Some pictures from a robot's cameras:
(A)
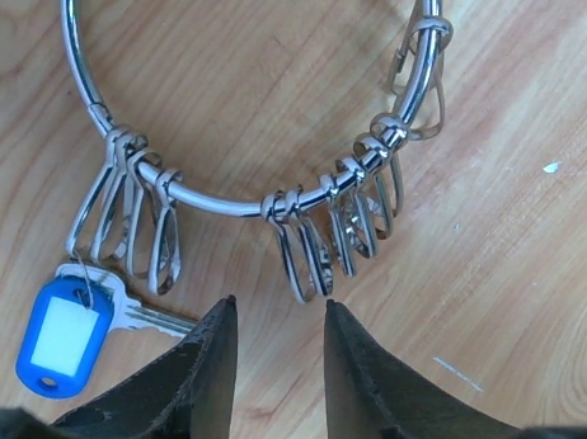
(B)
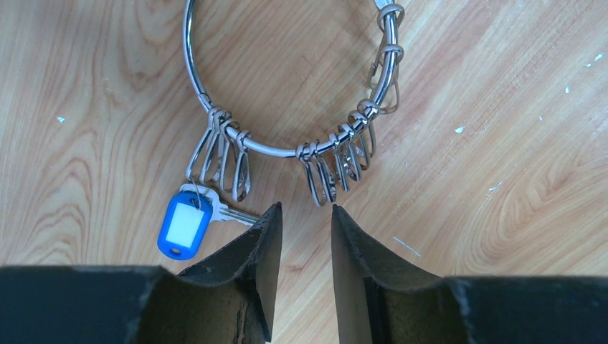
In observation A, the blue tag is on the left.
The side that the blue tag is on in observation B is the left.
